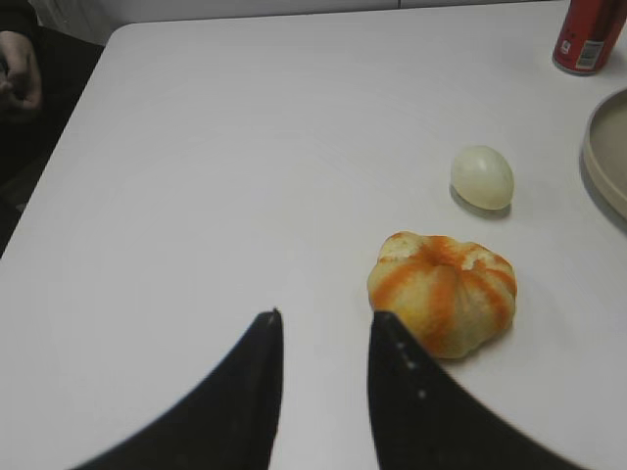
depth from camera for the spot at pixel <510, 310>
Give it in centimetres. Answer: Roughly 31.3cm from the viewpoint.
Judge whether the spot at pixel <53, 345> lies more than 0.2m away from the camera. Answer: Yes
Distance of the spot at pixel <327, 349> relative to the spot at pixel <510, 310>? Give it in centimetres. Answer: About 12.4cm apart.
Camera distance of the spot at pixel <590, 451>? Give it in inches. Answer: Its depth is about 11.3in.
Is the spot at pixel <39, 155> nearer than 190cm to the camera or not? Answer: Yes
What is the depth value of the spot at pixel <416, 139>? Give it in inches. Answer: It's roughly 18.4in from the lens.
